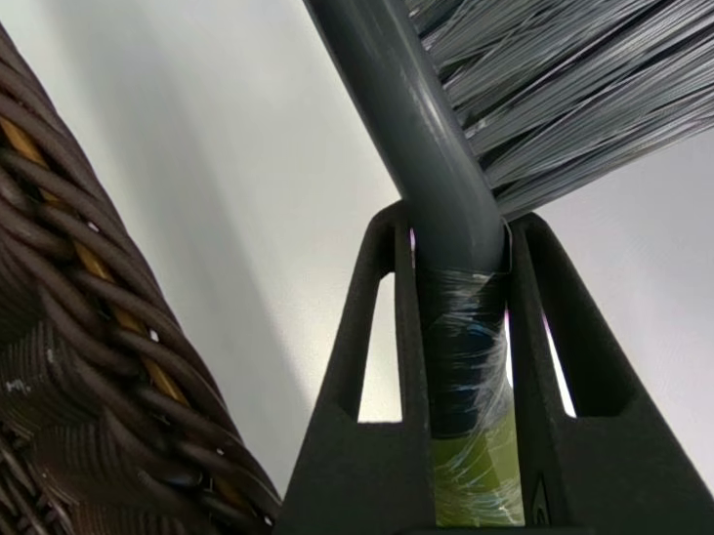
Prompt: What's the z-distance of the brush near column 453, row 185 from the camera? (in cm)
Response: approx. 10.3 centimeters

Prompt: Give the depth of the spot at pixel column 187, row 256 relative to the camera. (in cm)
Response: approx. 22.1 centimeters

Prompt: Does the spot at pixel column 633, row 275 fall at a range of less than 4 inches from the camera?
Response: no

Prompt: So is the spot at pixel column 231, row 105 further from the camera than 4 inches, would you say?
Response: yes

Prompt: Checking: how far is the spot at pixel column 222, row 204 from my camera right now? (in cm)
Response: approx. 22.8 centimeters

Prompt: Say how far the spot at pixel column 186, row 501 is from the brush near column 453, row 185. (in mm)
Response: approx. 66 millimeters

